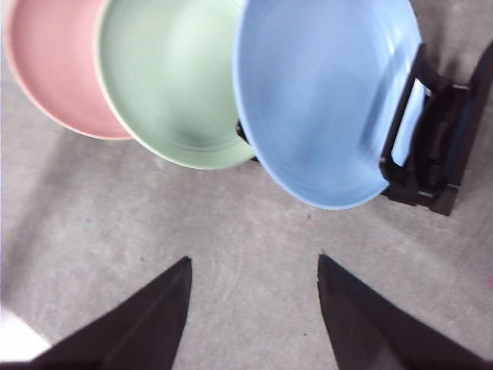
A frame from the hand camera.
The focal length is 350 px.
Is it left or right that the blue plate at (322, 65) needs to move in order to be horizontally centred in the image?
Left.
To get the blue plate at (322, 65) over to the green plate at (165, 50), would it have to go right or left in the image?
Left.
